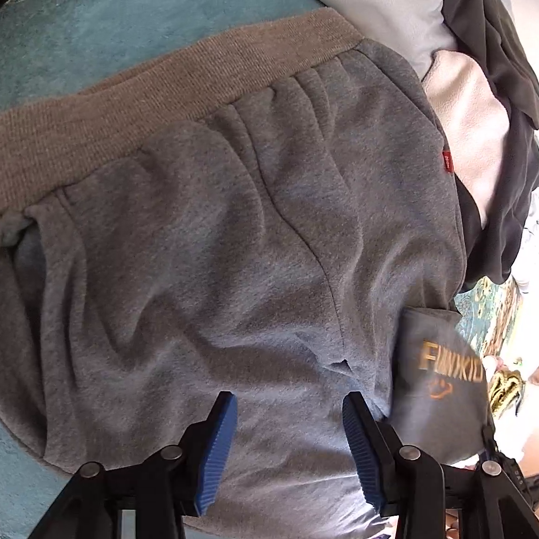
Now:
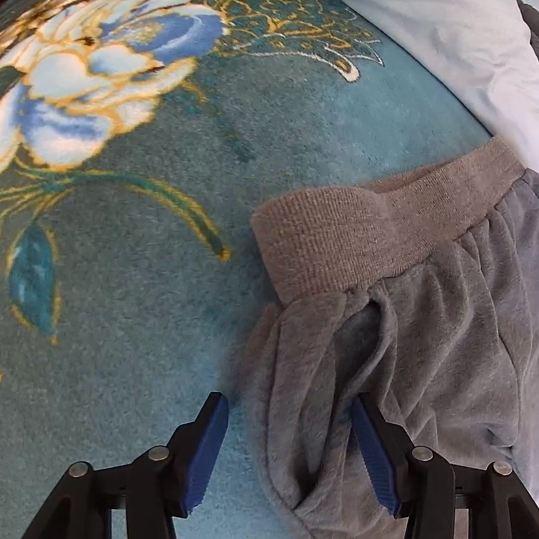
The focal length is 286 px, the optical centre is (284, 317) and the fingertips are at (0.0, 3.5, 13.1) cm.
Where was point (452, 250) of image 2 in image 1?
[174, 130]
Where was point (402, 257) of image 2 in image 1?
[91, 157]
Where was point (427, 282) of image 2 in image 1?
[128, 178]
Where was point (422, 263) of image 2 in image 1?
[125, 156]
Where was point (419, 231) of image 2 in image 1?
[137, 119]
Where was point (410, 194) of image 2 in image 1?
[142, 80]
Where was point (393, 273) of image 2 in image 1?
[74, 179]
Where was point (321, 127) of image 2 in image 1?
[55, 45]
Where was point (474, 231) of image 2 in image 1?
[239, 103]
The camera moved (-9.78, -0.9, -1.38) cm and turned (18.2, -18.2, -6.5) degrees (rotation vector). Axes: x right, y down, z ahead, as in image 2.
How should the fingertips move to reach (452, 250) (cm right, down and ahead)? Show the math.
In image 1: (174, 130)
Lens distortion: too large to triangulate
Depth by eye: about 14.5 cm
Right of the camera: about 10.0 cm
Down from the camera: about -4.0 cm
Offset = (right, down, depth) - fingertips = (10.0, -4.0, 14.5) - (0.0, 3.5, 13.1) = (10.0, -7.5, 1.4) cm
If I closed now, would that point be between the fingertips? no
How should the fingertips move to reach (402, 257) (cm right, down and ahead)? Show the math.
In image 1: (91, 157)
Lens distortion: too large to triangulate
Depth by eye: about 13.9 cm
Right of the camera: about 6.3 cm
Down from the camera: about -3.2 cm
Offset = (right, down, depth) - fingertips = (6.3, -3.2, 13.9) - (0.0, 3.5, 13.1) = (6.3, -6.7, 0.8) cm
If I closed now, would that point be between the fingertips? no
